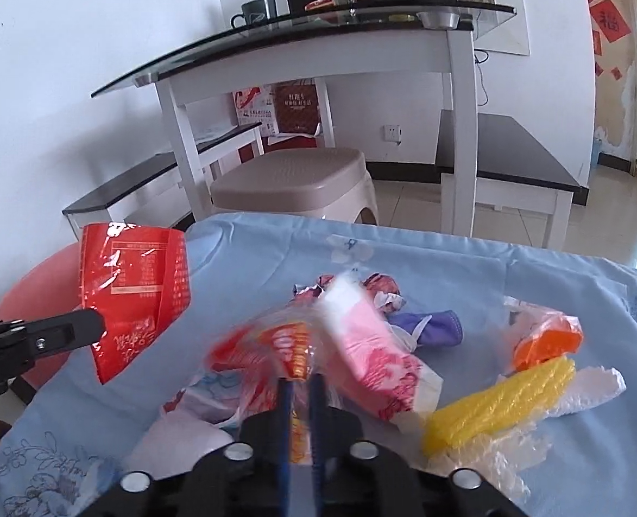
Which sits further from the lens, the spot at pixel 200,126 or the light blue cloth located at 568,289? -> the spot at pixel 200,126
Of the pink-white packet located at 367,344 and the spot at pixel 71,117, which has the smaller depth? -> the pink-white packet located at 367,344
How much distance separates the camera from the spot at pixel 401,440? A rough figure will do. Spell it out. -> sixteen centimetres
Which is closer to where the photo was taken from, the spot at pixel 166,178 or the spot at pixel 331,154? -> the spot at pixel 331,154
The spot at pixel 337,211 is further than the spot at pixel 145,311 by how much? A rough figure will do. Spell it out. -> forty-three centimetres
